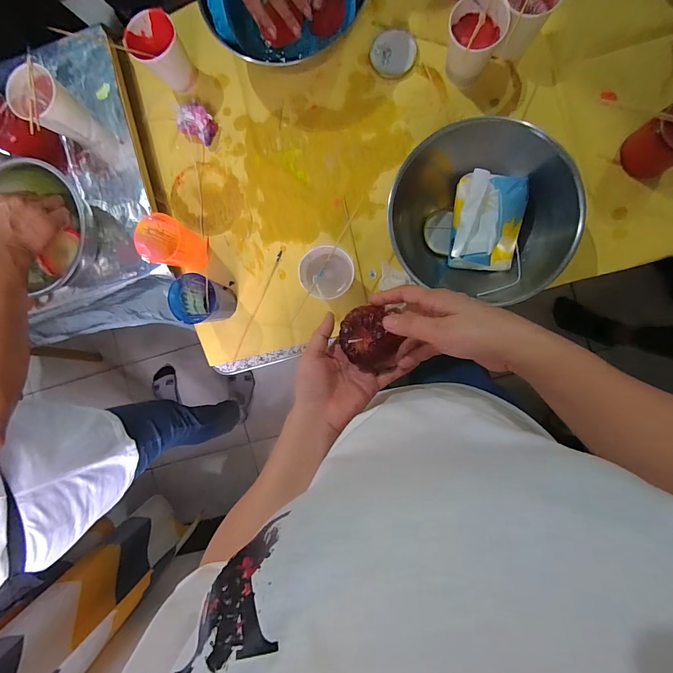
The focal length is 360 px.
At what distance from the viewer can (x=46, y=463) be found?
1.876 ft

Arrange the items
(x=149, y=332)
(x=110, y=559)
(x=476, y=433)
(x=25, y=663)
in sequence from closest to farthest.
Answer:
1. (x=476, y=433)
2. (x=25, y=663)
3. (x=110, y=559)
4. (x=149, y=332)

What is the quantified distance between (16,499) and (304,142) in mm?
683

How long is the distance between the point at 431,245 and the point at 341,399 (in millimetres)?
288

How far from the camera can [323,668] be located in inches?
5.93

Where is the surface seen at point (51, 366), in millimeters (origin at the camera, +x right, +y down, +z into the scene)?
(-1080, 114, 1354)

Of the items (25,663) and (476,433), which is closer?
(476,433)

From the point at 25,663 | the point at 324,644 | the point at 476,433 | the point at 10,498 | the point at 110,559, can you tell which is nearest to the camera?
the point at 324,644

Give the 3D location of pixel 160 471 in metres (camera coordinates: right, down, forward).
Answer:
(-0.649, 0.498, 1.317)

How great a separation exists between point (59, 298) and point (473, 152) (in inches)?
26.95

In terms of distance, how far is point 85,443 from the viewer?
2.108ft

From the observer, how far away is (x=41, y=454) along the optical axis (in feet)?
1.872

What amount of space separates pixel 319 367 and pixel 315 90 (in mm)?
444

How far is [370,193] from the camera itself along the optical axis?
0.549 meters

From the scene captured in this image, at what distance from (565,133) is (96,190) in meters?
0.710

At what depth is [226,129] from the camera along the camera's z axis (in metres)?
0.575

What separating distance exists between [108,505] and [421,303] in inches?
28.55

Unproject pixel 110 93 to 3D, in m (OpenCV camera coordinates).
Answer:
(-0.347, -0.374, 0.549)

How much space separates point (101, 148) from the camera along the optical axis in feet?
1.837

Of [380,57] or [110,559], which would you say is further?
[110,559]

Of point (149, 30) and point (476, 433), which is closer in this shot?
point (476, 433)

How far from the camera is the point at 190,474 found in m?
1.368

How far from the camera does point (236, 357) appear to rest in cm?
58.9
